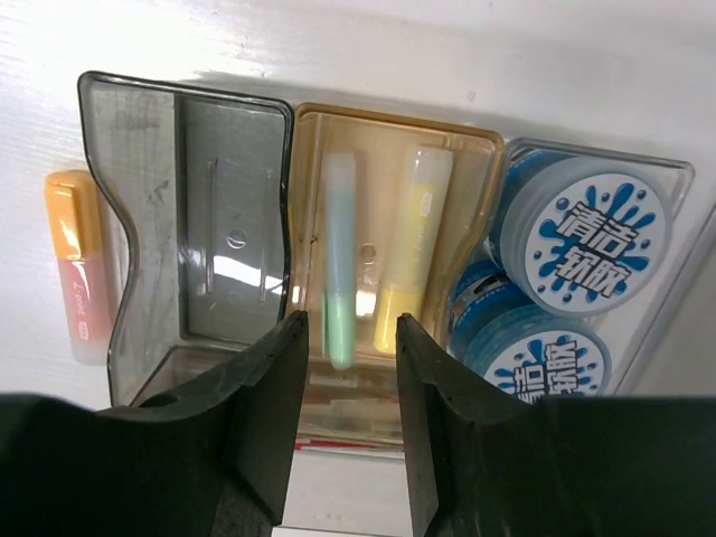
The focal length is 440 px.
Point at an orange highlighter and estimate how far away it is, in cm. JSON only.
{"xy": [71, 190], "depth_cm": 22.0}
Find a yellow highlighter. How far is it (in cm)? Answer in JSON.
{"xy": [429, 168], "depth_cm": 22.1}
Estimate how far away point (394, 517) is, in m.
0.341
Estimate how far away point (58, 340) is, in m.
0.274
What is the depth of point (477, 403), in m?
0.075
